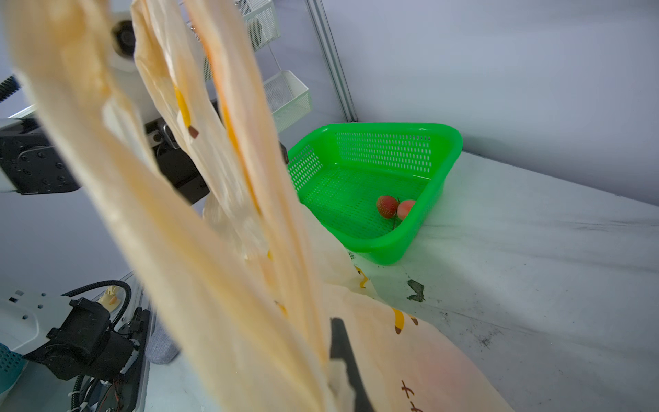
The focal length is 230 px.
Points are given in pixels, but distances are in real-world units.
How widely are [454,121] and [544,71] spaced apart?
166mm

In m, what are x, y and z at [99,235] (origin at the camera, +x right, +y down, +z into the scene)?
(-0.602, 0.090, 0.615)

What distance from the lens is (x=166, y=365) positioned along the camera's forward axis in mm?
404

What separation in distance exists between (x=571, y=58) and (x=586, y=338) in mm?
300

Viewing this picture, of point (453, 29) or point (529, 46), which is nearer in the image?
point (529, 46)

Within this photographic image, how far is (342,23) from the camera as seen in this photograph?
0.597 metres

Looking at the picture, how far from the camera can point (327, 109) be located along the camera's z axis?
2.520 feet

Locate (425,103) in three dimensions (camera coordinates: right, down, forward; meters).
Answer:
(0.224, -0.199, 0.515)

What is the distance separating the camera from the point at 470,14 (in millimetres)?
349

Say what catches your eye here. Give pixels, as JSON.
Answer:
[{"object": "plastic bag", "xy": [427, 356]}]

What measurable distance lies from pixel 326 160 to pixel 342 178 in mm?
78

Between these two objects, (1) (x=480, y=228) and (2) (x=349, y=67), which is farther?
(2) (x=349, y=67)

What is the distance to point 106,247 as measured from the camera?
633mm

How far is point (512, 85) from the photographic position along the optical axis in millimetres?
353

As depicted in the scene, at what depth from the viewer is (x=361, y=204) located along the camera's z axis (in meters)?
0.479

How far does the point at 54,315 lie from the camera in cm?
34.6

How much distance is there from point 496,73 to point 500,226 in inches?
8.86

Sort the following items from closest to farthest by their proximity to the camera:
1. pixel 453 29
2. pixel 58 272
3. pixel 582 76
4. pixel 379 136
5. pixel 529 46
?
1. pixel 582 76
2. pixel 529 46
3. pixel 453 29
4. pixel 379 136
5. pixel 58 272
